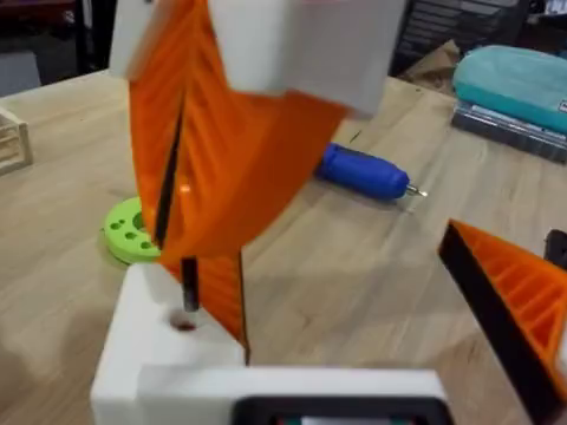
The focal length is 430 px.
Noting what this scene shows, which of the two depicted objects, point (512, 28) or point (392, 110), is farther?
point (512, 28)

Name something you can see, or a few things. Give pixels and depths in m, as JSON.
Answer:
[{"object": "screw", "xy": [187, 281], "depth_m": 0.127}]

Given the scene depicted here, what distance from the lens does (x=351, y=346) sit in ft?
1.164

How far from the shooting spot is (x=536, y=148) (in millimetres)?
741

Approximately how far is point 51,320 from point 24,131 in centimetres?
23.3

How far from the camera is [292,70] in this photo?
96 mm

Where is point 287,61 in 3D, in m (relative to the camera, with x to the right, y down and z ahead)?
(0.001, -0.033, 0.095)

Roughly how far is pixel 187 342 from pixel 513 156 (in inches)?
28.97

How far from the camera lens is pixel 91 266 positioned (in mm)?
363

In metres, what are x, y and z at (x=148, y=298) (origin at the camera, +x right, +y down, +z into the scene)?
(-0.041, 0.026, 0.127)

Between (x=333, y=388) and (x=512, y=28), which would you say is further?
(x=512, y=28)

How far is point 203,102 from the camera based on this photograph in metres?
0.124

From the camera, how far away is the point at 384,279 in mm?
430

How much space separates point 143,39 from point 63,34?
3592 mm

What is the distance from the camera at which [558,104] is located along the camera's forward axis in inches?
29.34

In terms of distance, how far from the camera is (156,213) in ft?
0.482

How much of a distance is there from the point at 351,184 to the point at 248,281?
0.685 ft

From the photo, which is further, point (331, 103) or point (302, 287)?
point (302, 287)
